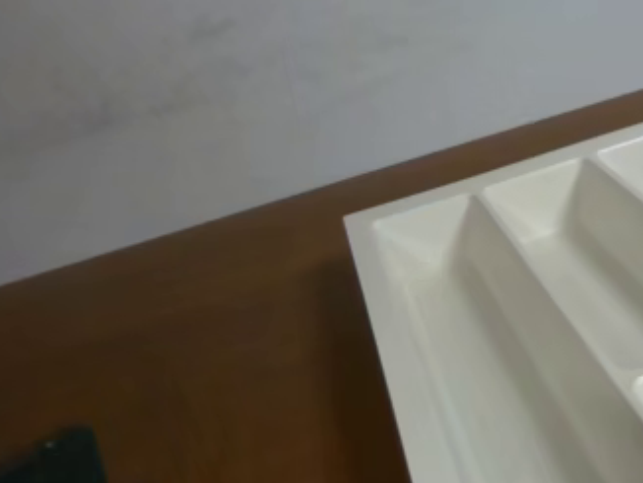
For alignment with the tray at pixel x=541, y=405, what lateral step should the arm take? Roughly is fine. Reply in plain English.

It's 7 cm right.

Going 8 cm along the direction the fingers point: short of the tray at pixel x=541, y=405 still? (yes/no)

Yes

